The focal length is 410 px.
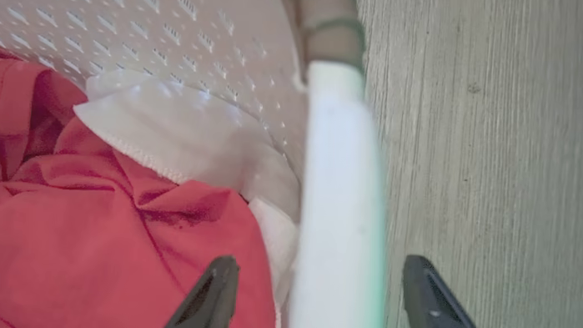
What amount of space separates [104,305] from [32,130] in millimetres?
92

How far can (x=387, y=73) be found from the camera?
22.9 cm

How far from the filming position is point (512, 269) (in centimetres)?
19.1

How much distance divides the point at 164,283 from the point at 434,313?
0.11 metres

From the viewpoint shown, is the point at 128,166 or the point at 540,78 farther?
the point at 540,78

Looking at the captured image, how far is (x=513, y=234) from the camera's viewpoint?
195mm

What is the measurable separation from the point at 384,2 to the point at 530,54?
3.34 inches

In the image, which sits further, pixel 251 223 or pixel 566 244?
pixel 566 244

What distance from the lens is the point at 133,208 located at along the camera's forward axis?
0.17m

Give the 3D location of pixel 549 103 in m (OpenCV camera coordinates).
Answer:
(0.134, -0.032, 0.206)

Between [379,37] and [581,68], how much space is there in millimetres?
107

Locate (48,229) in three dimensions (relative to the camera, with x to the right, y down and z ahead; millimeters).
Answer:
(-95, 26, 164)

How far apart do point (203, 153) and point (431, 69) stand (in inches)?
5.22

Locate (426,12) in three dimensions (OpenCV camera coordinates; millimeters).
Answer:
(76, -85, 233)

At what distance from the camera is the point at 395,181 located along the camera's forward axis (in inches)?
8.56

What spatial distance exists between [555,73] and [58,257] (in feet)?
0.81

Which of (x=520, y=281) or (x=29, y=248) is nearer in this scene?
(x=29, y=248)

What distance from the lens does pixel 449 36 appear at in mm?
227

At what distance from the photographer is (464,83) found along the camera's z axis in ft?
0.72

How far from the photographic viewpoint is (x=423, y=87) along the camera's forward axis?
0.732ft

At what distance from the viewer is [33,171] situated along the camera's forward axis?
187 mm
